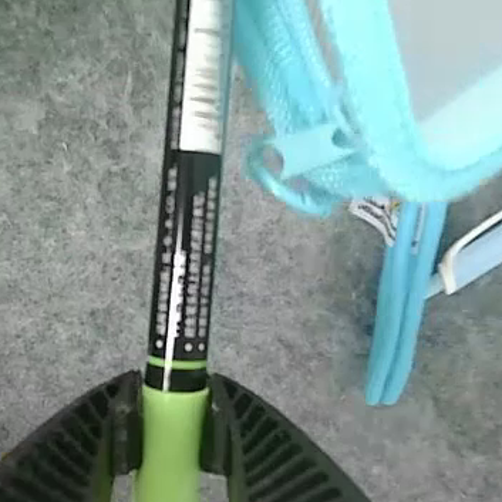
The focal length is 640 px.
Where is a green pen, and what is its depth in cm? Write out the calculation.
Position in the image: (188, 235)
Edges: (154, 277), (212, 281)
Size in the image = √((212 − 154)² + (281 − 277)²) = 58 px
Actual size ≈ 1.2 cm
Depth = focal length × actual size ÷ size in the image = 640 × 1.2 ÷ 58 = 13.2 cm
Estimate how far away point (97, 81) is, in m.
0.191
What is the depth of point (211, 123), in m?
0.124
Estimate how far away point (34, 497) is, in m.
0.095
